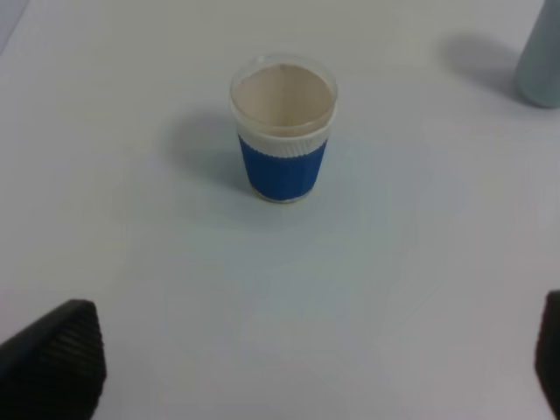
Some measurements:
**what length is the blue-sleeved white cup at (284, 94)
(Unit: metres)**
roughly 0.111 m

**I'd like to know the width of the blue-sleeved white cup at (284, 94). (Unit: metres)**
roughly 0.063 m

**Checking: how far is the blue-sleeved white cup at (284, 94) from my camera right now? (Unit: metres)**
roughly 0.382 m

